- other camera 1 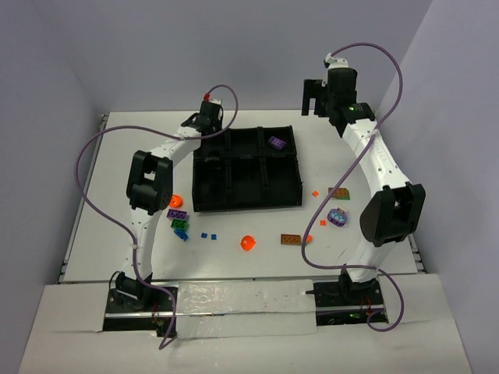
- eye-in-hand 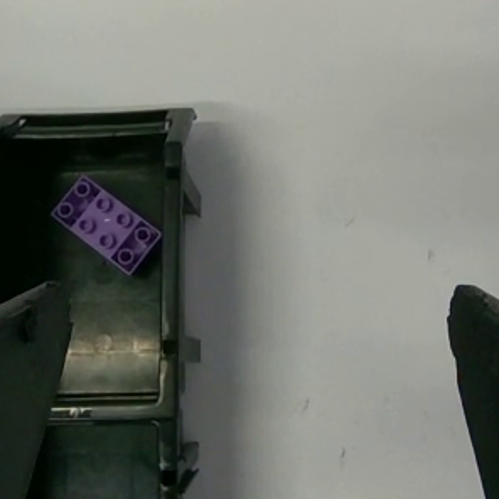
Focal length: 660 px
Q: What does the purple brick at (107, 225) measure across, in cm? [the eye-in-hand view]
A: About 3.2 cm.
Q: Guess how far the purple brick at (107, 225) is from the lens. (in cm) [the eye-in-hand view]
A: It's about 39.8 cm away.
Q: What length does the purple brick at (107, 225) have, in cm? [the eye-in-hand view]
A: 6.3 cm.
